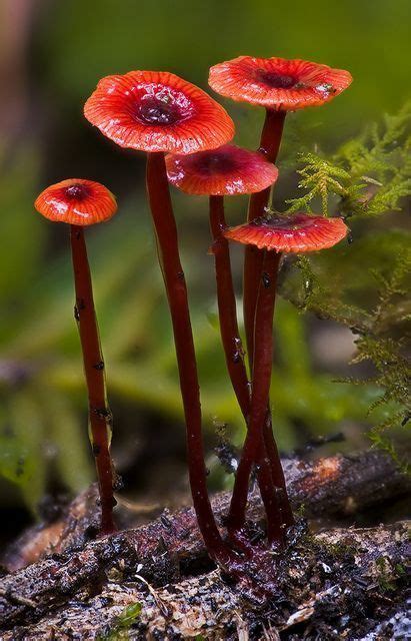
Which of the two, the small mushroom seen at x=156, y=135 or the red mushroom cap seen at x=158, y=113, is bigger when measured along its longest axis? small mushroom
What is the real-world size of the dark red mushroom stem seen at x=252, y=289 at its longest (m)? 0.036
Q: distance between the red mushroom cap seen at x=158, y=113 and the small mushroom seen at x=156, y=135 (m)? 0.005
